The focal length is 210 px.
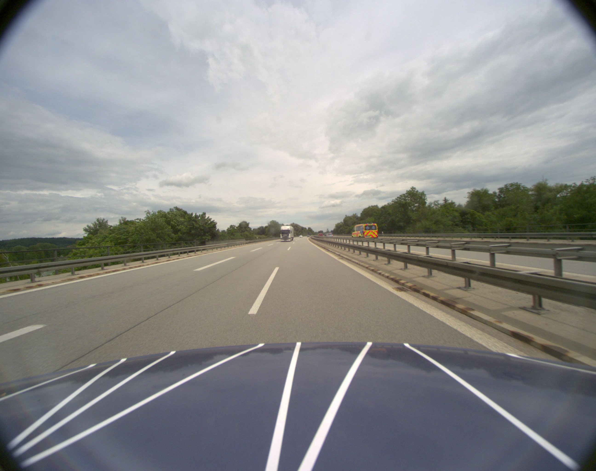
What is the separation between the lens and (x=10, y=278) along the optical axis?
6.65m

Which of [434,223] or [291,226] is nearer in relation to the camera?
[434,223]

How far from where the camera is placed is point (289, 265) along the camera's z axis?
1139cm

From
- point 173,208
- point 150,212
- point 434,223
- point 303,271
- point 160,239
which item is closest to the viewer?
point 303,271

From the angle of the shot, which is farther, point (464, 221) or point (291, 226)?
point (464, 221)

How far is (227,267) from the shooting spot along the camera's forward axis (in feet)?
36.9

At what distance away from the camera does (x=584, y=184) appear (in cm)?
4082

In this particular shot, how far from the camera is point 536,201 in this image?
2879 inches

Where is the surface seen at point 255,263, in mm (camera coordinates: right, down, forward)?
(-2647, 1549, 12598)

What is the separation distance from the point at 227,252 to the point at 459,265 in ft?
62.7

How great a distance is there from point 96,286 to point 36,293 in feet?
4.58

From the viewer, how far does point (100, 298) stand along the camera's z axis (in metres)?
6.01

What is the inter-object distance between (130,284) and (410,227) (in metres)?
67.4

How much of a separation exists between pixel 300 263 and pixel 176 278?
20.3 ft

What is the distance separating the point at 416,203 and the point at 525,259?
7739cm

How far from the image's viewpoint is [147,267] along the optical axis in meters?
12.0

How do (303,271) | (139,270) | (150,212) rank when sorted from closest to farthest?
(303,271) < (139,270) < (150,212)

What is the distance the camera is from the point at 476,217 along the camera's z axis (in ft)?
184

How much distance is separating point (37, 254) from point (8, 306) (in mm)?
4309

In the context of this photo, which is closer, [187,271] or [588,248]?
[187,271]

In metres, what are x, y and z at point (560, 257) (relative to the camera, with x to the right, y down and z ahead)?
(5.02, 0.38, 4.01)

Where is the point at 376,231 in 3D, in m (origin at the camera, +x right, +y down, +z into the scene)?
(8.58, -0.76, 23.20)

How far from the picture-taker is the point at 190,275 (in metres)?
9.24
